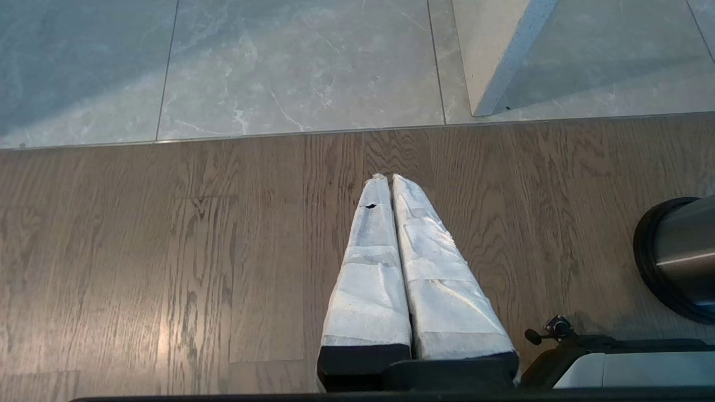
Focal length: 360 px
**Question:** Estimate the distance from the camera to the bin @ (678, 246). I need it in centimetres. Number only.
**Answer:** 60.3

**Question:** If you measured from the camera, would the spot at (94, 172) or the spot at (174, 379) be closer?
**Answer:** spot at (174, 379)

**Question:** So how far is the bin @ (678, 246) from the spot at (174, 379) in centimetres? Number only.
**Answer:** 88.5

**Question:** How far away from the viewer does the spot at (340, 235) sit in centimetres? Number only.
**Answer:** 69.4

**Question:** If I'm looking through this camera, how far away is the spot at (572, 317) in centimetres? Number only.
**Answer:** 64.0

